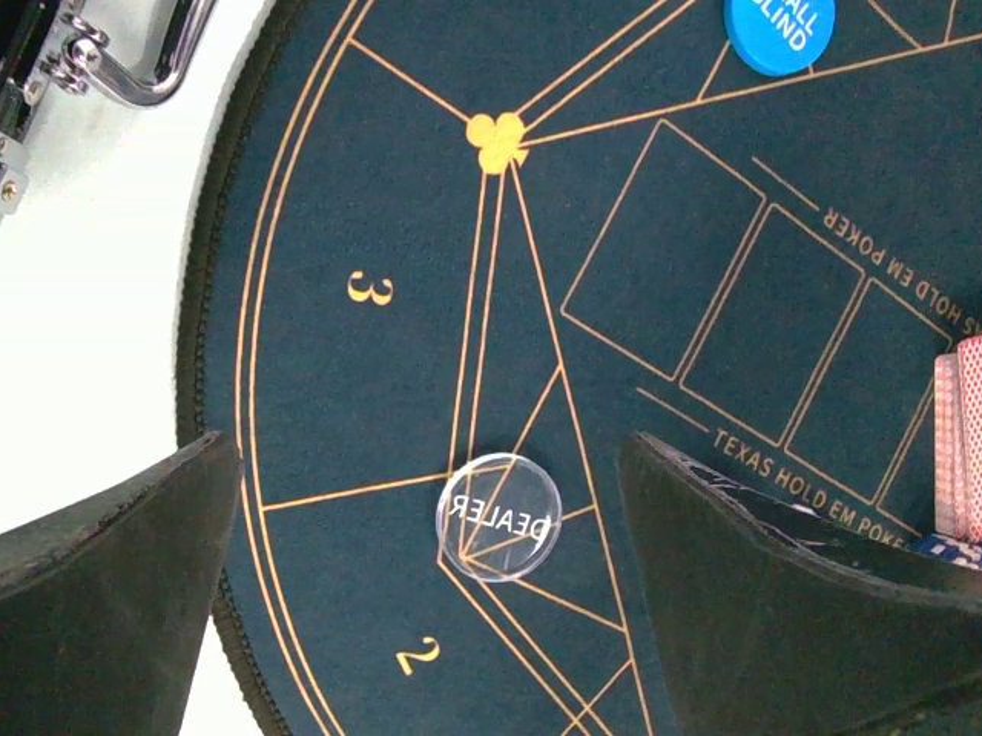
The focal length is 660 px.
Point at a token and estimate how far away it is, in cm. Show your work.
Position in the image: (497, 505)
Opposite edges: (498, 453), (498, 581)
Size in the image = 581 - 453 = 128 px
Physical size ≈ 5.1 cm
Distance = focal length * physical size / size in the image = 660 * 5.1 / 128 = 26.3 cm
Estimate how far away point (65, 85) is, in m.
0.183
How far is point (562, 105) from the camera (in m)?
0.252
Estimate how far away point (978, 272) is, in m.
0.312
